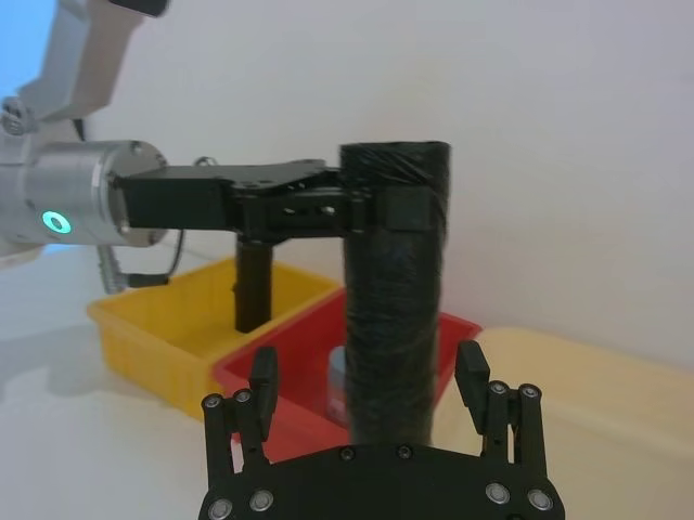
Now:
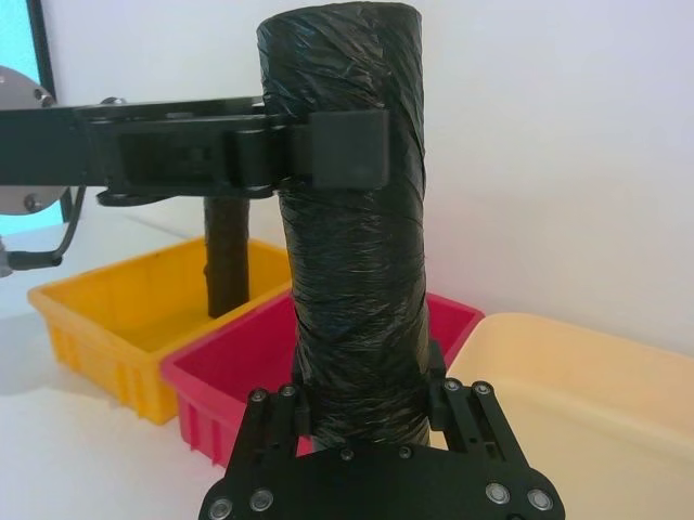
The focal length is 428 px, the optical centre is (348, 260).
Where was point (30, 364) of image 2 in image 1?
[84, 369]
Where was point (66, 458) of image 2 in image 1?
[128, 448]
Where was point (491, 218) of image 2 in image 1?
[487, 244]
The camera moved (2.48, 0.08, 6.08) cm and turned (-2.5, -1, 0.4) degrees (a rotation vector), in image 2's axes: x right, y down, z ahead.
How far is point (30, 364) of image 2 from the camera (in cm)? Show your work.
Match in image 1: (84, 369)
Lens distortion: small
With the camera's turn undone = (84, 369) rotated by (2.5, 1, -0.4) degrees = (97, 350)
Parallax in x = 97 − 30 = 67 px
Pixels from centre = 97 − 348 = -251 px
Depth = (focal length × move right − pixels from centre × move ahead) ÷ parallax = (428 × 2.48 − (-251) × 6.08) ÷ 67 = (1061.44 − (-1526.08)) ÷ 67 = 2587.52 ÷ 67 = 38.6 cm
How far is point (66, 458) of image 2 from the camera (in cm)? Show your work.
Match in image 1: (128, 448)
Lens distortion: small
With the camera's turn undone = (128, 448) rotated by (2.5, 1, -0.4) degrees = (142, 426)
Parallax in x = 142 − 66 = 76 px
Pixels from centre = 142 − 348 = -206 px
Depth = (focal length × move right − pixels from centre × move ahead) ÷ parallax = (428 × 2.48 − (-206) × 6.08) ÷ 76 = (1061.44 − (-1252.48)) ÷ 76 = 2313.92 ÷ 76 = 30.4 cm
